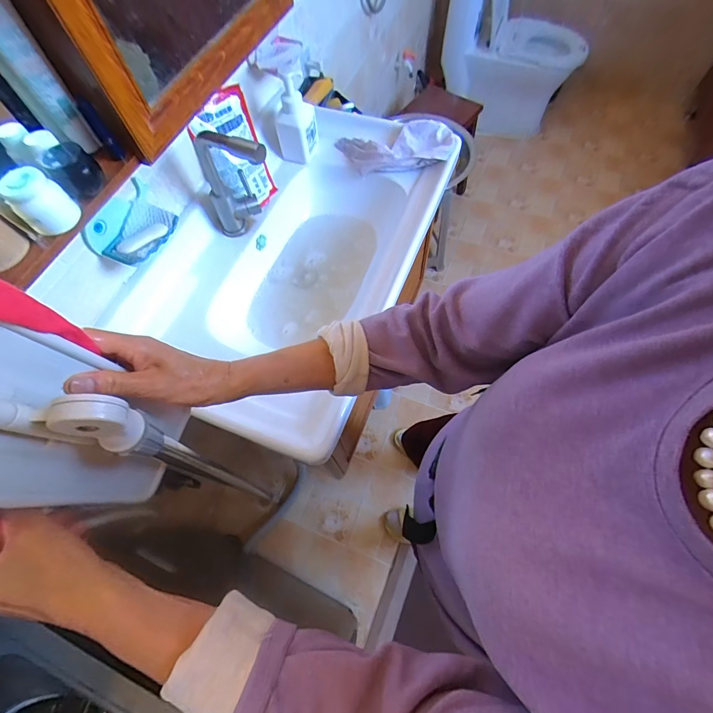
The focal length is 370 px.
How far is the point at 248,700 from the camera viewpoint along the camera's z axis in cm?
25.1

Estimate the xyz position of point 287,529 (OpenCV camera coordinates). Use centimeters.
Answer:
(-24.1, 60.1, 126.8)

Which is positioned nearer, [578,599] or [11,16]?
[578,599]

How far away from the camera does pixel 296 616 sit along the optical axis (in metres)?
1.101

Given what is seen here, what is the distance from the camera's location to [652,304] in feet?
0.696

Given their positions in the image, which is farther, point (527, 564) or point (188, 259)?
point (188, 259)

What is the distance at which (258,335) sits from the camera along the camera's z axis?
2.612ft

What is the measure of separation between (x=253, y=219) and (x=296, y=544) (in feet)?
3.425

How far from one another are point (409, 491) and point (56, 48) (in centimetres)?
134.0

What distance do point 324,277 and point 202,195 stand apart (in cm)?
30.5

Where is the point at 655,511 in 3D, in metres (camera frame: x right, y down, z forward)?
(0.148, 0.077, 0.181)

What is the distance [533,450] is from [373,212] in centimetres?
77.9

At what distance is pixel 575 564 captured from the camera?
206 mm

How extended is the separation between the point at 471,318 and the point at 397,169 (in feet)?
2.108

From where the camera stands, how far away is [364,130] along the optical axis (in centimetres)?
90.1

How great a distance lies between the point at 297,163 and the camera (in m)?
0.900

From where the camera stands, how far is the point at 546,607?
0.682 ft

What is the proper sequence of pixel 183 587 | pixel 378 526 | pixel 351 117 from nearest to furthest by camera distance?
pixel 351 117, pixel 183 587, pixel 378 526

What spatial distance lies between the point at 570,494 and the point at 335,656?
205 mm

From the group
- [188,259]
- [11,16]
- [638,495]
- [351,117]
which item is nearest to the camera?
[638,495]

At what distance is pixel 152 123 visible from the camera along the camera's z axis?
1.650ft

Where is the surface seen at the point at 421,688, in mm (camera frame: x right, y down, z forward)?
(45, 231, 253)

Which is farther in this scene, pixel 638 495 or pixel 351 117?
pixel 351 117
